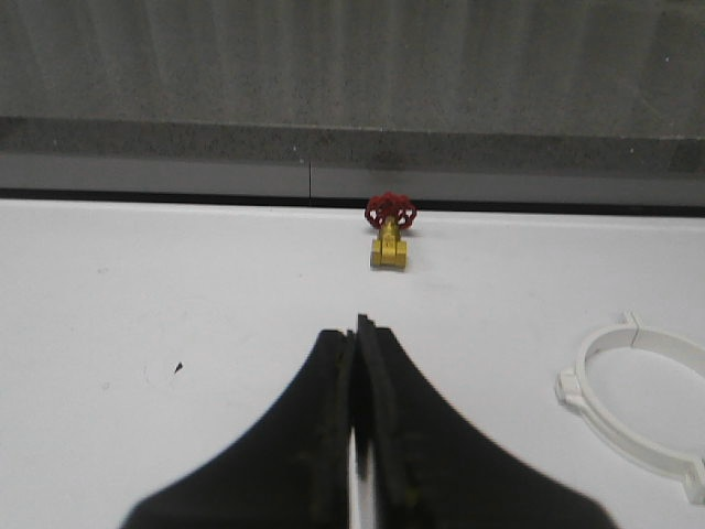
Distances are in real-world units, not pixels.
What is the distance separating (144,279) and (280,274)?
0.410 ft

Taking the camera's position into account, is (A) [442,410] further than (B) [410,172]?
No

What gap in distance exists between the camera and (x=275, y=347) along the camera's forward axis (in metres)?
0.437

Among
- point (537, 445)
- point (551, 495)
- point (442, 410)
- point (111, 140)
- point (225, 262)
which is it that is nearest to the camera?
point (551, 495)

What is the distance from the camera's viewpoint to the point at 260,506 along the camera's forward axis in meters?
0.057

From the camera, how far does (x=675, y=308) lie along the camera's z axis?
1.575 feet

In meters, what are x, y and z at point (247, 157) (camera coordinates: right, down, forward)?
(-0.111, -0.087, 0.567)

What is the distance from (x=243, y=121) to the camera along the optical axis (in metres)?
0.551

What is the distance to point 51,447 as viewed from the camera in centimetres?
36.4

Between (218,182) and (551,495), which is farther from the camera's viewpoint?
(218,182)

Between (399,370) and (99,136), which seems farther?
(99,136)

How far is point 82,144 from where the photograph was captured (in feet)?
1.856

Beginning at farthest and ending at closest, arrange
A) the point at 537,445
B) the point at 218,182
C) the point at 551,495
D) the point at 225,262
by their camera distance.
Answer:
the point at 218,182 > the point at 225,262 > the point at 537,445 > the point at 551,495

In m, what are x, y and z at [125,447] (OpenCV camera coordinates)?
(-0.153, 0.139, 0.365)

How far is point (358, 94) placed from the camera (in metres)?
0.618

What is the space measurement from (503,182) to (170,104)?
1.215 ft

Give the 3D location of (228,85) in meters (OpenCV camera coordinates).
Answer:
(-0.143, -0.177, 0.620)

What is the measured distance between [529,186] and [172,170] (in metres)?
0.390

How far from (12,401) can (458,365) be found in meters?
0.331

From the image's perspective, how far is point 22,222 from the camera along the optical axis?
57.7 centimetres

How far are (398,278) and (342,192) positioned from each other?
0.142 metres

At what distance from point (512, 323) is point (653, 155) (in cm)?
23.8

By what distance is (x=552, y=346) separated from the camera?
0.443 metres
